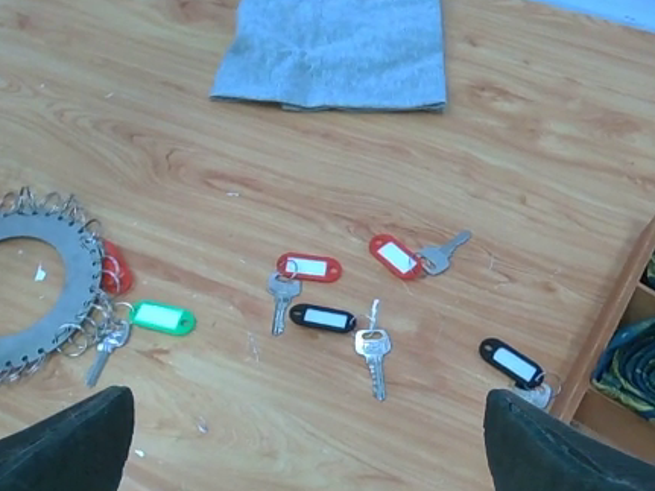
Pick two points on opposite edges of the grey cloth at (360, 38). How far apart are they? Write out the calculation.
Actual size ≈ 19.1 cm
Opposite edges: (235, 35), (442, 40)
Apparent size = √((442 − 235)² + (40 − 35)²) = 207 px
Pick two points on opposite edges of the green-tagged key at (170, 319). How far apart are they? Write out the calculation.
Actual size ≈ 4.7 cm
Opposite edges: (131, 310), (193, 325)
Apparent size = √((193 − 131)² + (325 − 310)²) = 64 px
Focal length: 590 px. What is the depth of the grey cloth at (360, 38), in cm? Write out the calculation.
Distance from the camera = focal length × actual size / apparent size = 590 × 19.1 / 207 = 54.4 cm
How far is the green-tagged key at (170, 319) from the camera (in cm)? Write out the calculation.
Distance from the camera = focal length × actual size / apparent size = 590 × 4.7 / 64 = 43.3 cm
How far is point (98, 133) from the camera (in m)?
0.512
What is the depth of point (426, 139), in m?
0.514
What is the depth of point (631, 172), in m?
0.502
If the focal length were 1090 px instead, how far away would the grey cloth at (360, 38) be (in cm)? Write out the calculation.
Distance from the camera = focal length × actual size / apparent size = 1090 × 19.1 / 207 = 100.6 cm
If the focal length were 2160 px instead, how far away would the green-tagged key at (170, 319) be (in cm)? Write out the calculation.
Distance from the camera = focal length × actual size / apparent size = 2160 × 4.7 / 64 = 158.6 cm
